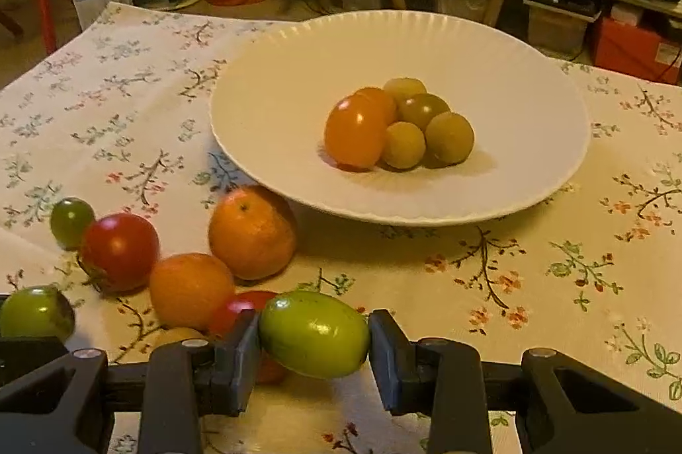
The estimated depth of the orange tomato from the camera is 0.244 m.
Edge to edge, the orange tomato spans 0.031 m.
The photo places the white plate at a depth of 0.246 m.
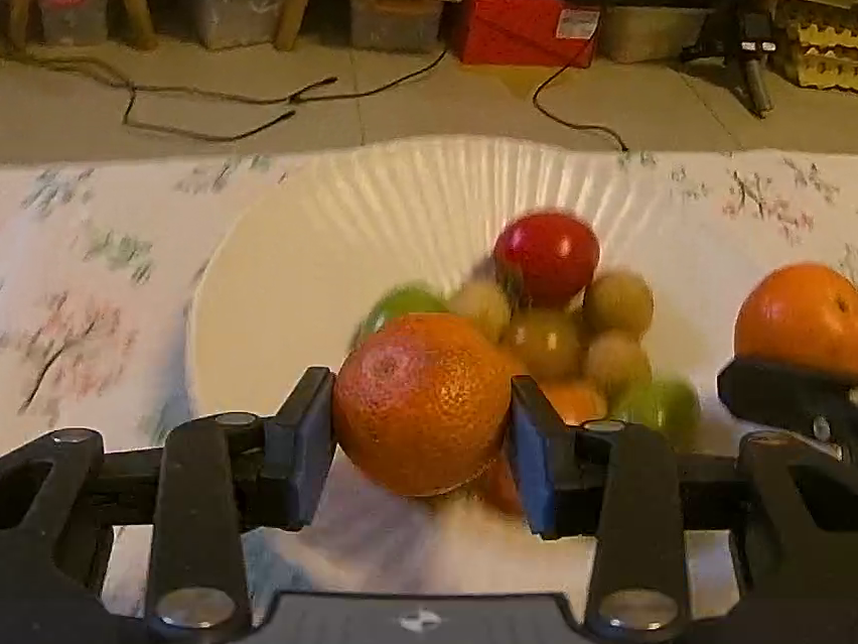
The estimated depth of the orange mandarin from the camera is 0.132 m.
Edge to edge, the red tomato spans 0.039 m.
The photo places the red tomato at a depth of 0.261 m.
